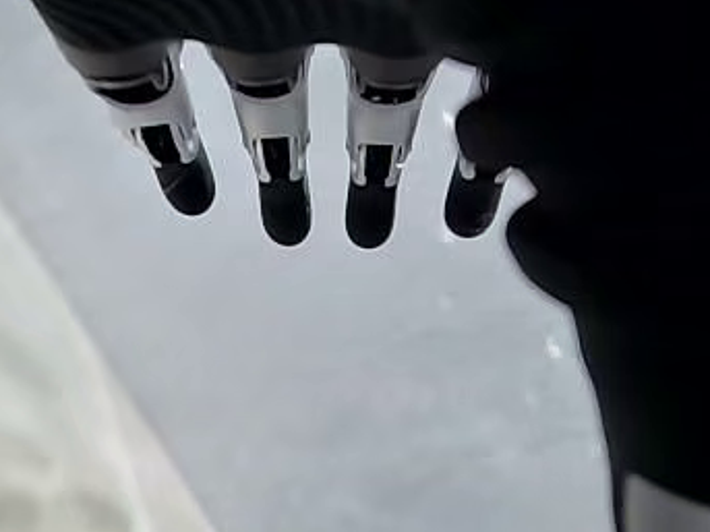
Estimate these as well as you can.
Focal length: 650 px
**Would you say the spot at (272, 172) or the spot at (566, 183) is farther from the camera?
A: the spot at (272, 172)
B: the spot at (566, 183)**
A: the spot at (272, 172)

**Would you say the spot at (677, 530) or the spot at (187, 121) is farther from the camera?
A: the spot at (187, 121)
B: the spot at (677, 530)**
A: the spot at (187, 121)

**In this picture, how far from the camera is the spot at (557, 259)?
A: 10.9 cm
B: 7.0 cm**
B: 7.0 cm

